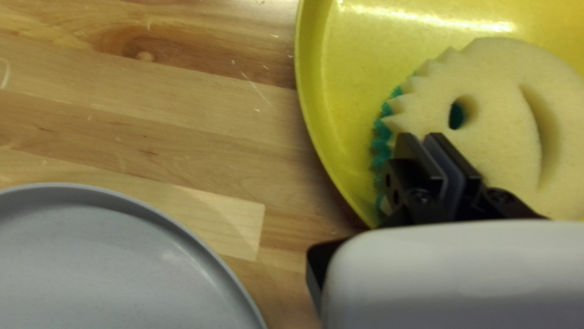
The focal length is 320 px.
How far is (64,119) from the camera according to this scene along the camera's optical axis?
0.664ft

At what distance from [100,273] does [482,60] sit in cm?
24.2

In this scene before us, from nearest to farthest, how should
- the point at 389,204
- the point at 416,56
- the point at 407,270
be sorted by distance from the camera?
1. the point at 407,270
2. the point at 389,204
3. the point at 416,56

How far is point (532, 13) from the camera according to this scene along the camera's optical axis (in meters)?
0.186

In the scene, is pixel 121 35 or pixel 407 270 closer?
pixel 407 270

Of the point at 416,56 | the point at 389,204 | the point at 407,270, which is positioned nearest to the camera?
the point at 407,270

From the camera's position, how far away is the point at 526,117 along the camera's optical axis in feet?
0.511

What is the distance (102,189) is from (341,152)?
133mm

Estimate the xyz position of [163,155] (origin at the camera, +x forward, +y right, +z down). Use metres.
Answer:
(0.198, -0.077, -0.004)

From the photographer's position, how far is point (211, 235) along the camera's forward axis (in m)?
0.195

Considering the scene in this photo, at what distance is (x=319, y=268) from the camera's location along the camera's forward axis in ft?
0.312

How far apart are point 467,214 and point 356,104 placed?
9.4 centimetres

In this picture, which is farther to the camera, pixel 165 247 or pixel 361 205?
pixel 165 247

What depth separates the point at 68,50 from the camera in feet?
0.669

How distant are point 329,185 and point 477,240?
4.71 inches

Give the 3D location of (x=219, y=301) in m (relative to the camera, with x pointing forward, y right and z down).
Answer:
(0.190, -0.041, 0.081)

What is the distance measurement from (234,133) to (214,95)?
0.026 metres

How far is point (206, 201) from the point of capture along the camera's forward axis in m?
0.196

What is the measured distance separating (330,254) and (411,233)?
2.8cm

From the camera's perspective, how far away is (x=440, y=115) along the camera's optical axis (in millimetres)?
154

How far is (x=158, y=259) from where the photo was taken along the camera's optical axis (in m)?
0.193

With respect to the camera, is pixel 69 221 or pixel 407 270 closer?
pixel 407 270

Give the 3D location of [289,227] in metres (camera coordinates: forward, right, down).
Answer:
(0.193, 0.000, 0.039)
